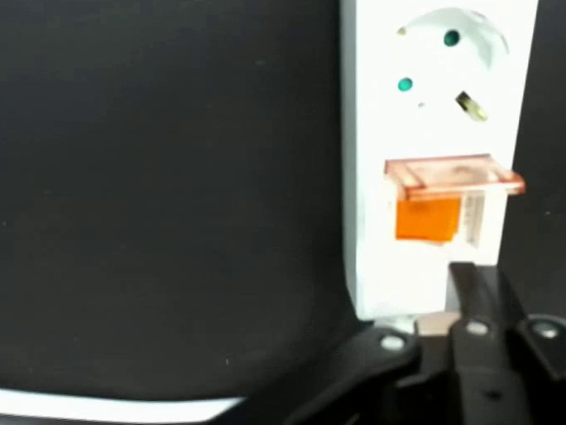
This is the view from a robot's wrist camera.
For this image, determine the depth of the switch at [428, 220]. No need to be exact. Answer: It's about 18 cm away.
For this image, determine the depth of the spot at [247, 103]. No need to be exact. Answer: It's about 21 cm away.
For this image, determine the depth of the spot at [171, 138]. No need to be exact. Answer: It's about 21 cm away.
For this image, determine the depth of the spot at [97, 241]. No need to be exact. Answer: It's about 23 cm away.
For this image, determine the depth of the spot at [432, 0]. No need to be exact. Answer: It's about 16 cm away.
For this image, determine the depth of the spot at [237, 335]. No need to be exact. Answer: It's about 26 cm away.
